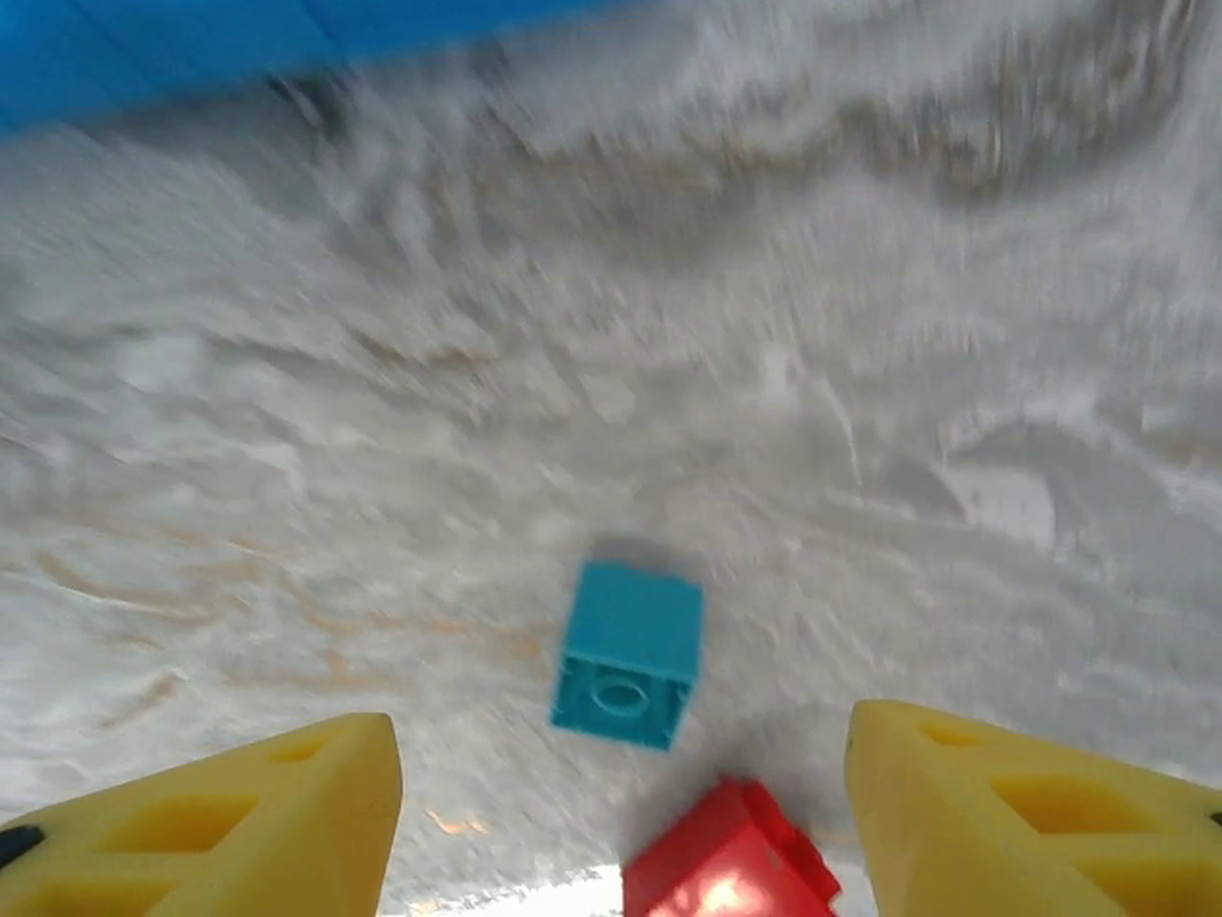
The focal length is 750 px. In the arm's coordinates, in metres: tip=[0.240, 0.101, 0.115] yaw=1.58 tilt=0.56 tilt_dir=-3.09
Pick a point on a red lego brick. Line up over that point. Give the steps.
Red lego brick: at (732, 858)
Where the gripper would land: (630, 657)
Error right in the image ~ 0.022 m
Error up in the image ~ -0.044 m
Image right, in the arm's axes = (cos(yaw), sin(yaw)) = (cos(1.58), sin(1.58)) = (-0.009, 1.000)
Image up, in the arm's axes = (-sin(yaw), cos(yaw)) = (-1.000, -0.009)
Move = error right * image right + error up * image up = 0.022 * (-0.009, 1.000) + (-0.044) * (-1.000, -0.009) = (0.044, 0.022) m
New position = tip + move = (0.240, 0.101) + (0.044, 0.022) = (0.284, 0.123) m
Length of the move = sqrt(0.044**2 + 0.022**2) = 0.049 m
Lined up to begin with (within 0.02 m)? 0.049 >= 0.02, so no
